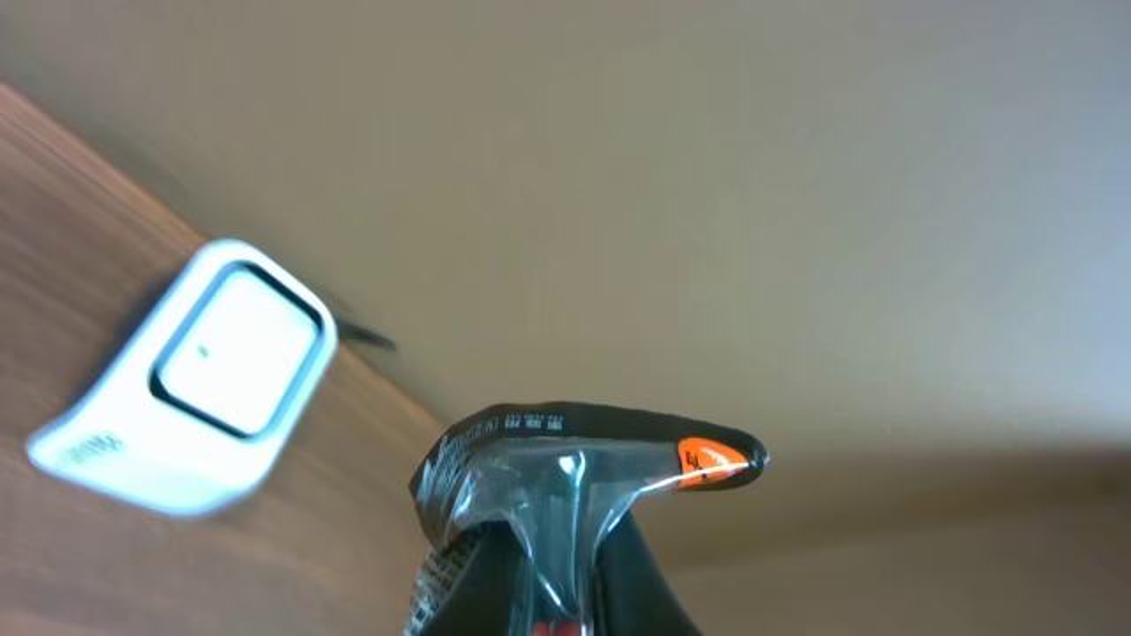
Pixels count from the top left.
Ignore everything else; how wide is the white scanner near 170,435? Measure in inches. about 3.7 in
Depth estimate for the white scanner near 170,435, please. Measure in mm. about 268 mm
